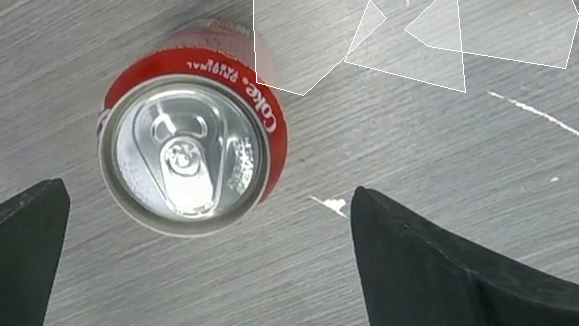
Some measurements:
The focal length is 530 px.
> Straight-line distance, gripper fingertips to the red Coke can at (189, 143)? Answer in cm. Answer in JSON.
{"estimate_cm": 1.9}
